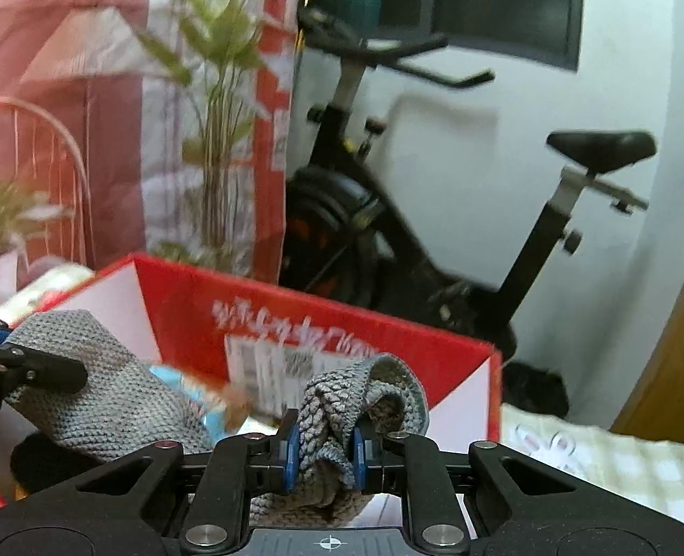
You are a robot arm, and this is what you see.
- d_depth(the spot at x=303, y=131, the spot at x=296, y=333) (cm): 77.8
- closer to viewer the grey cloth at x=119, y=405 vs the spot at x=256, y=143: grey cloth at x=119, y=405
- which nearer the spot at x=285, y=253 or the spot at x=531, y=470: spot at x=531, y=470
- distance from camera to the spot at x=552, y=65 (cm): 90.2
